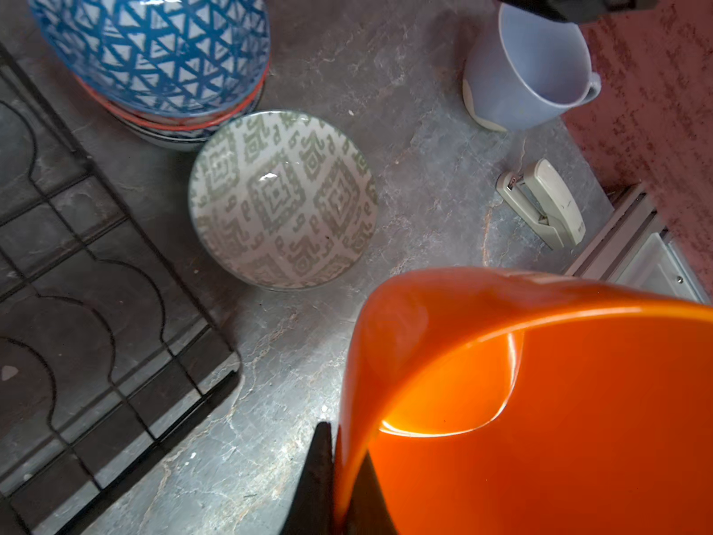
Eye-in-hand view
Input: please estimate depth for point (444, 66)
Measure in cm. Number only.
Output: 35.4
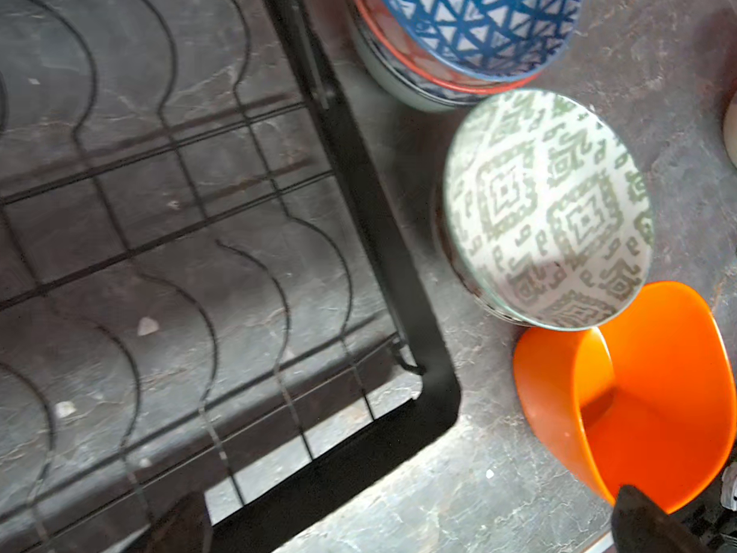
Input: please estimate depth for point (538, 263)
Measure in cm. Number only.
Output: 23.4
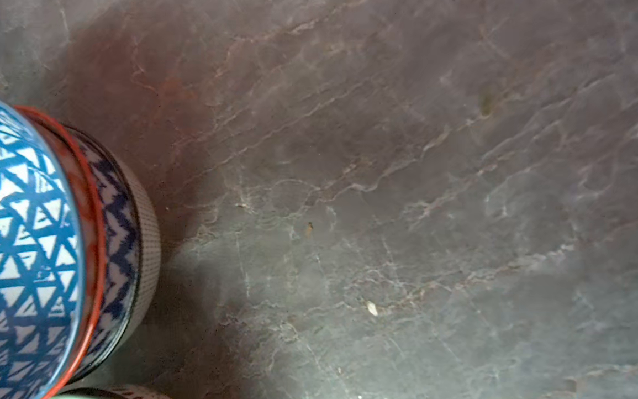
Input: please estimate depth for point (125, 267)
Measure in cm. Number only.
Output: 13.1
